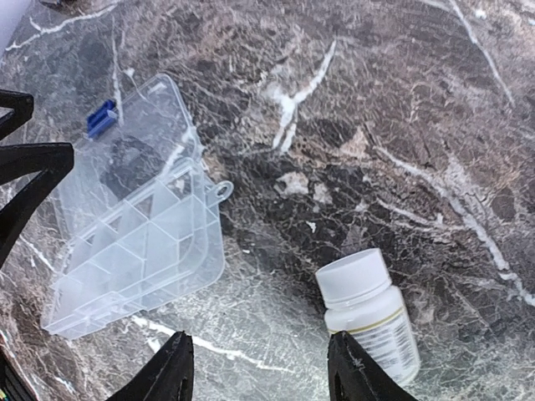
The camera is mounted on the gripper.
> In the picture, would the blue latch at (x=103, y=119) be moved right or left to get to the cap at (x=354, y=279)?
right
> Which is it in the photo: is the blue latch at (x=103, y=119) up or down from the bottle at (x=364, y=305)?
up
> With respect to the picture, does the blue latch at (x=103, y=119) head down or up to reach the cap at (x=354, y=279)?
down
